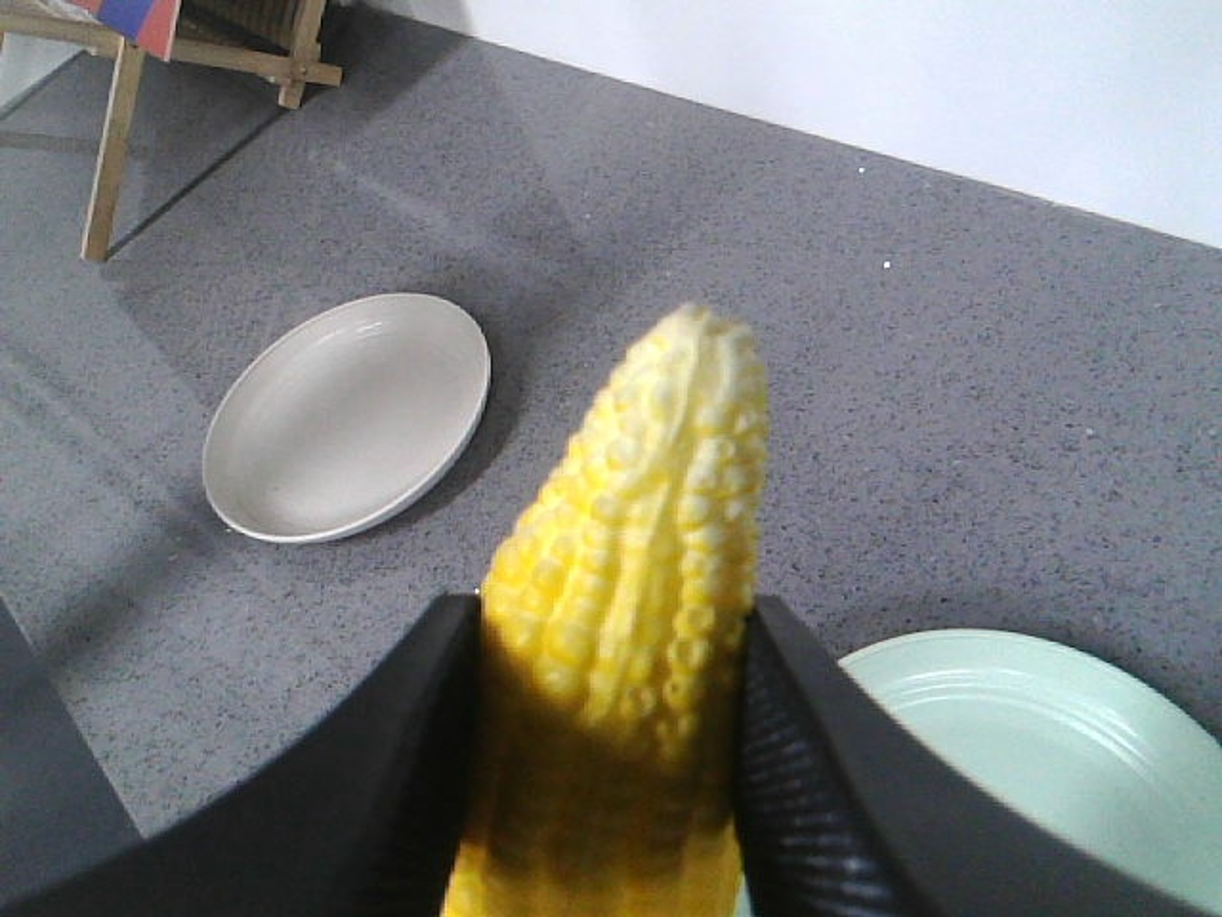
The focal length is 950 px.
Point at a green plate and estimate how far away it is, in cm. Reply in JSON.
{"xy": [1032, 747], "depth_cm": 37.2}
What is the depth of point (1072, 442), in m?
0.46
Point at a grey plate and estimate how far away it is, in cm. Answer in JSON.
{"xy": [346, 409], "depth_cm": 61.4}
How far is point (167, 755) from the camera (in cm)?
50.5
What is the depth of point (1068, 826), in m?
0.35
